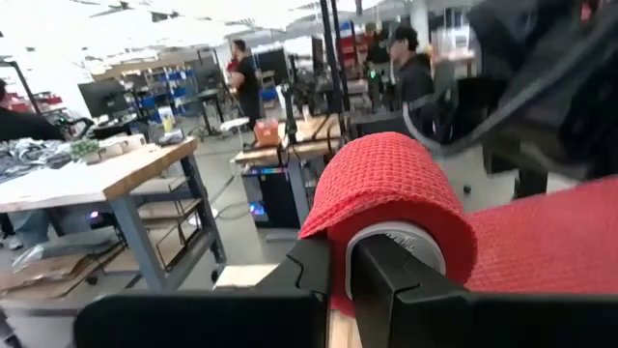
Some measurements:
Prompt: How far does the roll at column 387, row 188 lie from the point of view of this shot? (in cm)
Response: 8.8 centimetres.

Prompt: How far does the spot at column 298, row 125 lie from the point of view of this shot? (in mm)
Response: 2420 millimetres.

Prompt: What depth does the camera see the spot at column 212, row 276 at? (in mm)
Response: 2135 millimetres.

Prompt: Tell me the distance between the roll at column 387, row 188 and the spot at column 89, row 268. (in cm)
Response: 221.9 centimetres.

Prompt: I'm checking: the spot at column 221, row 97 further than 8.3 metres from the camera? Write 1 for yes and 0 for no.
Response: 0

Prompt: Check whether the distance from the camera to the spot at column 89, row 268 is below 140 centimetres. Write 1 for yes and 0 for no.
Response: 0

